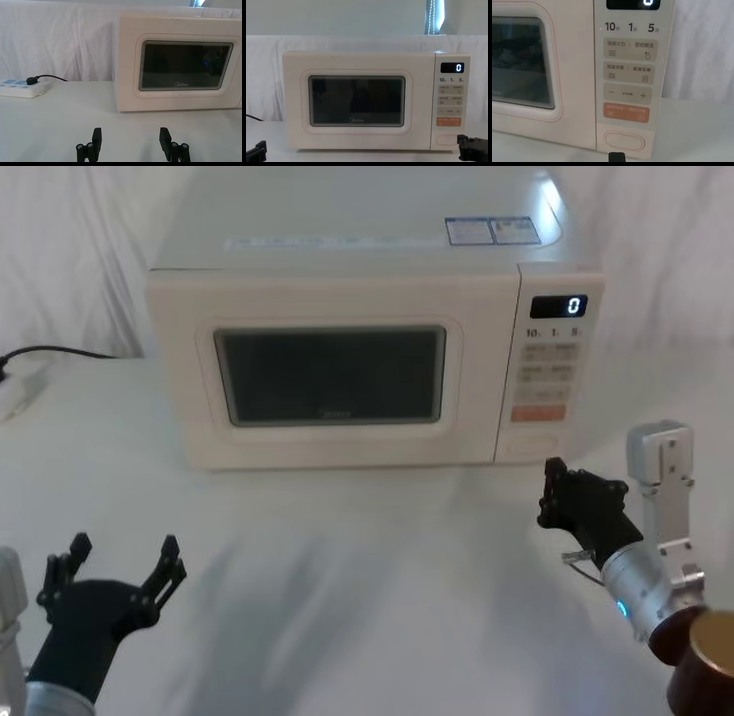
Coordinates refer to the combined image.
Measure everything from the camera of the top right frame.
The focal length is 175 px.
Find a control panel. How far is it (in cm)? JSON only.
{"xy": [629, 73], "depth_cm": 19.8}
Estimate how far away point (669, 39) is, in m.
0.17
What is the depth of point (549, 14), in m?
0.19
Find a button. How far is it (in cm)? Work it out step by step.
Position in the image: (625, 140)
Opposite edges: (604, 137), (644, 144)
Size in the image = sqrt((644 - 604)^2 + (144 - 137)^2) = 41 px
Real size: about 5.7 cm
Distance = focal length * real size / size in the image = 175 * 5.7 / 41 = 24.3 cm
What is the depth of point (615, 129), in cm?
23.7
